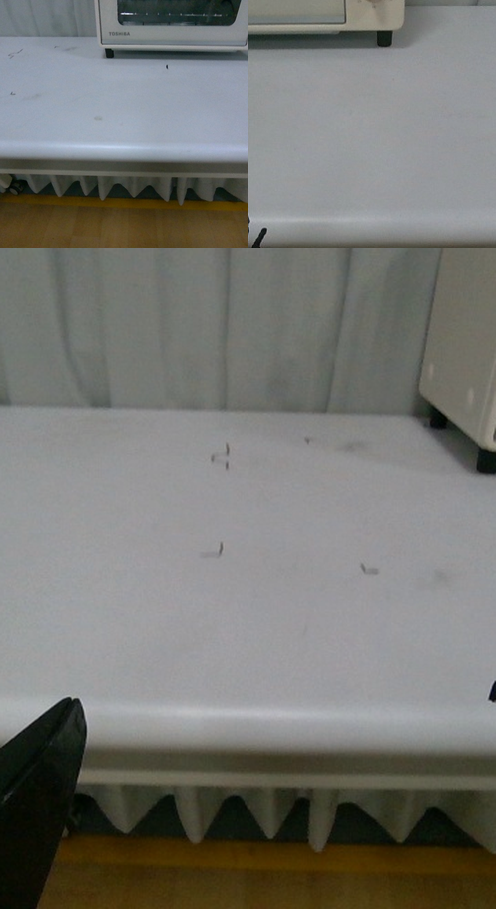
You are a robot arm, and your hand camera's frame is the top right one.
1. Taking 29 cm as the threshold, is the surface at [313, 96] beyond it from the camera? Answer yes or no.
yes
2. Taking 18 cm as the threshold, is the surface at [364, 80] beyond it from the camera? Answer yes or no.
yes
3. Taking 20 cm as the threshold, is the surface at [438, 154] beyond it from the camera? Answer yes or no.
yes
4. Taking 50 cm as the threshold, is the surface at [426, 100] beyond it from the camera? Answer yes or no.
no
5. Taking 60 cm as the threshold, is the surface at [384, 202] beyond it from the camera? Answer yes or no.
no
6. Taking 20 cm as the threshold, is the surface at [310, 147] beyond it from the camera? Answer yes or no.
yes
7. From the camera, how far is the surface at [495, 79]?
~44.5 cm
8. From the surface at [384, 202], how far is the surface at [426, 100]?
~15.1 cm
